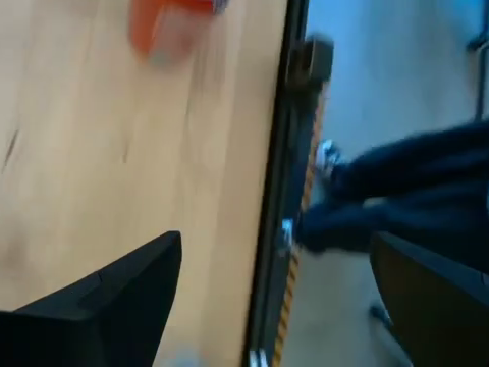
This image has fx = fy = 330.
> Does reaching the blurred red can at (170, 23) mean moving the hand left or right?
left
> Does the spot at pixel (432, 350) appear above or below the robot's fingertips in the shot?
below
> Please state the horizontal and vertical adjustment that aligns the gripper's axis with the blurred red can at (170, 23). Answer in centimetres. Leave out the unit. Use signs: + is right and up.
[-6.5, 8.6]
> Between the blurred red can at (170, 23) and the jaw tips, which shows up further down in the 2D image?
the jaw tips
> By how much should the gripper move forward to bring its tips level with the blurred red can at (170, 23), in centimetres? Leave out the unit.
17.1
